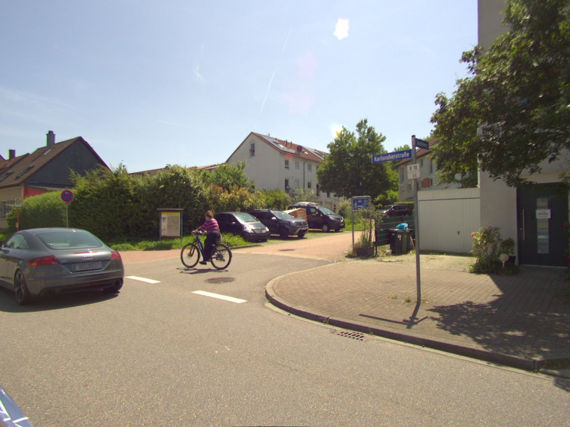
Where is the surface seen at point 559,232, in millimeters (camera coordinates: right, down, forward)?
(6805, 457, 9062)

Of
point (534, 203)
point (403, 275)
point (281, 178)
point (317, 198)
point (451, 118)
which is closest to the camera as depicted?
point (451, 118)

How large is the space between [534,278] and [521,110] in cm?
349

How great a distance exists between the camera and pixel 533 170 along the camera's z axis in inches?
249

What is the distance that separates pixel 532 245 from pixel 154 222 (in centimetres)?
1639

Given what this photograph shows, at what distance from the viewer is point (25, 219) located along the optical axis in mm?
23837

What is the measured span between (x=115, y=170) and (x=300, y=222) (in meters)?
10.0

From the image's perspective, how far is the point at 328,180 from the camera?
4480 centimetres

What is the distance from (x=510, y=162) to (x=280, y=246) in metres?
12.0

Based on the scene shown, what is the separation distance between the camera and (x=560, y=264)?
9.04 m

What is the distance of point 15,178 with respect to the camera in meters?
32.5

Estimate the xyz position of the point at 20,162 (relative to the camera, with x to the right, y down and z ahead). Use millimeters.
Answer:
(-30622, -5741, 40078)

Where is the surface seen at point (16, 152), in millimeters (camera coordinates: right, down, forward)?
(-33345, -7388, 42941)

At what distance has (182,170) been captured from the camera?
19124 millimetres

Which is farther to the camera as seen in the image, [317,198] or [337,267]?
[317,198]

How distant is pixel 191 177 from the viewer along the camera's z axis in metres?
19.5

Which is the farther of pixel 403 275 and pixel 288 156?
pixel 288 156

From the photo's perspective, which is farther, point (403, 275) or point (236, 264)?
point (236, 264)

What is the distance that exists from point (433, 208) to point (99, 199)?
1546cm

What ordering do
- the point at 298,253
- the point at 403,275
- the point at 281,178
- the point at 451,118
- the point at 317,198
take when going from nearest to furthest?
the point at 451,118 < the point at 403,275 < the point at 298,253 < the point at 281,178 < the point at 317,198

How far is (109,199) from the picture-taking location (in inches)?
679

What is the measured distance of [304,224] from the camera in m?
20.4

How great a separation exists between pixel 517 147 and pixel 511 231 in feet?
13.9
